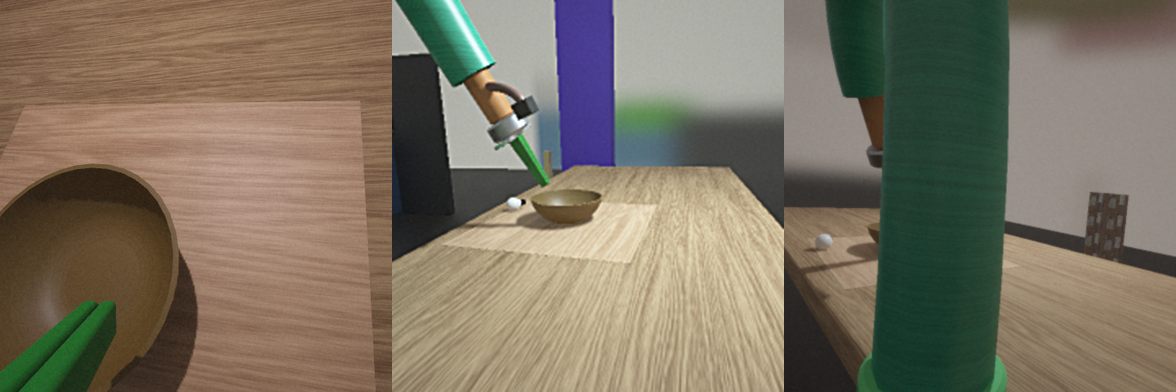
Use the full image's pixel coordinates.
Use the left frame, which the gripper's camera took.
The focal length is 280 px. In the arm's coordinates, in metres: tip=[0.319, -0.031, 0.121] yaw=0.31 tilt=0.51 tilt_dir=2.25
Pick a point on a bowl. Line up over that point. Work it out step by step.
Bowl: at (69, 265)
Spot straight below the gripper: (154, 314)
Offset right in the picture ~ -0.071 m
Offset up in the picture ~ 0.030 m
Picture right, in the arm's axes = (cos(yaw), sin(yaw)) = (cos(0.31), sin(0.31)) = (0.952, 0.305)
Picture up, in the arm's axes = (-sin(yaw), cos(yaw)) = (-0.305, 0.952)
Move = offset right * picture right + offset up * picture up = -0.071 * (0.952, 0.305) + 0.030 * (-0.305, 0.952) = (-0.077, 0.007) m
Target = tip + move = (0.319, -0.031) + (-0.077, 0.007) = (0.242, -0.024) m
Length of the move = sqrt((-0.077)**2 + 0.007**2) = 0.077 m
Lined up before moving (within 0.02 m)? 0.077 >= 0.02, so no
